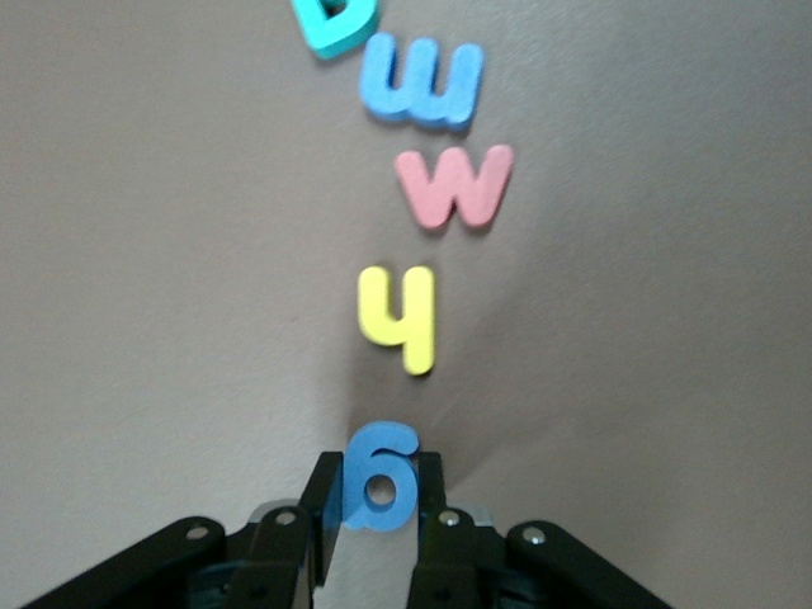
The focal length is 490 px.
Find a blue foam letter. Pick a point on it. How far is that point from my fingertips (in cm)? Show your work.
Where the fingertips would meet: pixel (378, 495), depth ≈ 16.4 cm
Blue foam letter: pixel (378, 449), depth ≈ 15.1 cm
Forward = object depth - fingertip depth = 15.1 - 16.4 = -1.3 cm
Right of the fingertips ≈ 0.1 cm
Down from the fingertips ≈ -1.9 cm
Distance = √(forward² + right² + down²) = √((-1.3)² + 0.1² + (-1.9)²) = 2.3 cm
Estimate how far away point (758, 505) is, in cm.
14.9
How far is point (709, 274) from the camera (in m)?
0.148
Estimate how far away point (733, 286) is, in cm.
14.7
